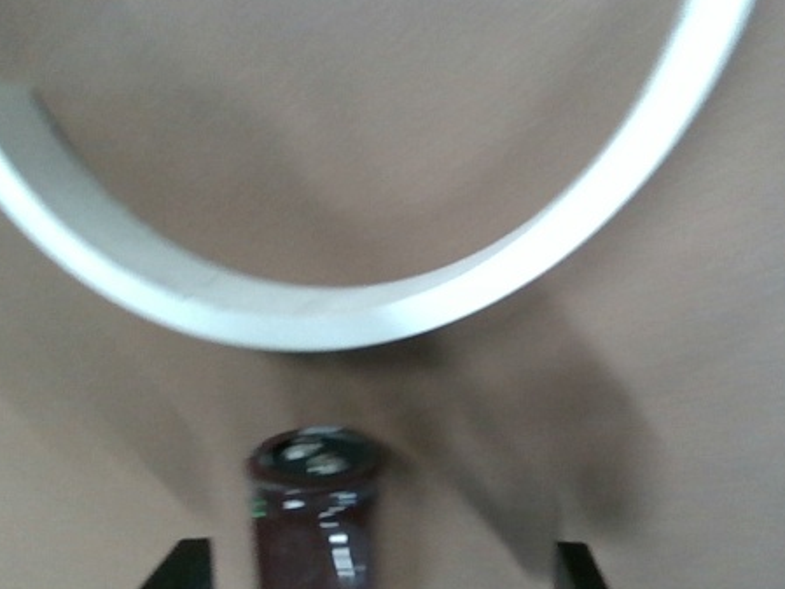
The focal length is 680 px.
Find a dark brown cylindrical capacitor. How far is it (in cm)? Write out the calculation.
Location: (312, 476)
Edge pixels: (259, 575), (371, 575)
Size in the image = 371 - 259 = 112 px
Physical size ≈ 2.4 cm
Distance = focal length · physical size / size in the image = 680 · 2.4 / 112 = 14.6 cm
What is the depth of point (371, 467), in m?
0.149
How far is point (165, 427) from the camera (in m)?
0.173
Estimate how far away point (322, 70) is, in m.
0.140
